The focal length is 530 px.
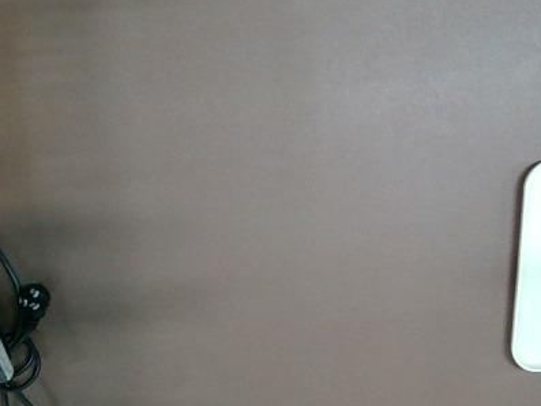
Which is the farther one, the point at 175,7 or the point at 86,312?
the point at 86,312

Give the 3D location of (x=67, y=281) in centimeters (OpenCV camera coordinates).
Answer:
(-23.1, 9.0, 59.7)

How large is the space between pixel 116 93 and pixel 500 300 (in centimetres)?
48.7

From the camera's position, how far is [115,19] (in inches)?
22.02

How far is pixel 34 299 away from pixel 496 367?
53.7 centimetres

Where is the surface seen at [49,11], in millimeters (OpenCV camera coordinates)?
(-226, -195, 558)

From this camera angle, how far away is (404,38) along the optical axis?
1.839 ft

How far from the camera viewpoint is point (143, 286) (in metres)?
0.599

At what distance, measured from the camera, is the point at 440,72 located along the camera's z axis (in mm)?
564

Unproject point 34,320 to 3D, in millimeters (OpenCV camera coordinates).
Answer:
(-260, 131, 576)

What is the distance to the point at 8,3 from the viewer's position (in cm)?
55.5

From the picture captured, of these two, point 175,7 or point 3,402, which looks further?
point 3,402

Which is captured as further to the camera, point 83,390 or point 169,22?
point 83,390

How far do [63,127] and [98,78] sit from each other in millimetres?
65

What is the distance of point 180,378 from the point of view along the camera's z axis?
61.5cm

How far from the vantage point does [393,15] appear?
0.558 m

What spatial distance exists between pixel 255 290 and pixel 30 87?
0.324m

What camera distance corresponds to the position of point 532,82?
0.565 m

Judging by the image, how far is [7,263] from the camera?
589 mm

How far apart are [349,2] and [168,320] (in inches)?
15.70

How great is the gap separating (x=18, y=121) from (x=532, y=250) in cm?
58.1
